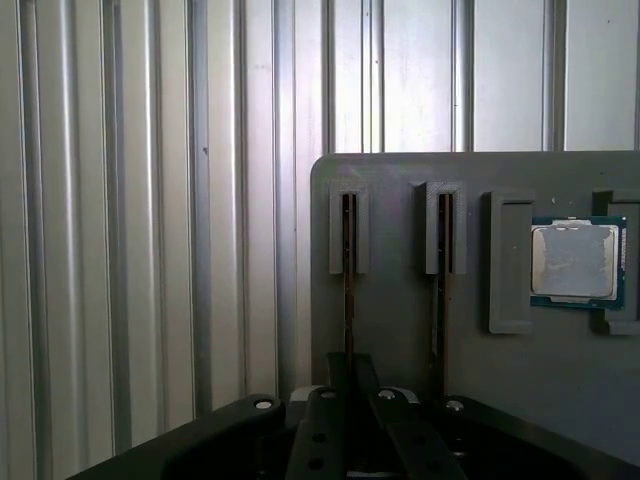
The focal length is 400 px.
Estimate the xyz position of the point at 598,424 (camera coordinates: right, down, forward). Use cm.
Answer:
(11.9, 7.8, 16.8)

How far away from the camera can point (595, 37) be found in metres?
0.17

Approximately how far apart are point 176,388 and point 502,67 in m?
0.20

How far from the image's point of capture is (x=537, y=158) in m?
0.17

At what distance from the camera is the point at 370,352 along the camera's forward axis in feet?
0.57

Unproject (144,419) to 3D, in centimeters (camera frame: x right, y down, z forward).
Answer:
(-8.3, 8.3, 18.4)

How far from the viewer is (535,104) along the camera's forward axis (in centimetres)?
16.9

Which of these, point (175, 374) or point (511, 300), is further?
point (175, 374)

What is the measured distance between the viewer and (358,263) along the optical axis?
6.50 inches

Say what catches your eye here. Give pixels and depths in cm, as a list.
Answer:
- processor chip (579,262): 15.6 cm
- grey tray (400,341): 17.1 cm
- ram (349,301): 16.6 cm

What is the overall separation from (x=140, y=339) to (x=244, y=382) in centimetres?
5.3

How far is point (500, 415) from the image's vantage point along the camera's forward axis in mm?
102

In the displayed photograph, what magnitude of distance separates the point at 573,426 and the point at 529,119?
0.13 m

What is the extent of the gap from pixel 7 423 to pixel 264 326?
13.5 cm

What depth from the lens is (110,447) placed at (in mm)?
186

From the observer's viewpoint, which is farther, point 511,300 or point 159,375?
point 159,375

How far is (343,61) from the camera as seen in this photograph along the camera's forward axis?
17.4cm
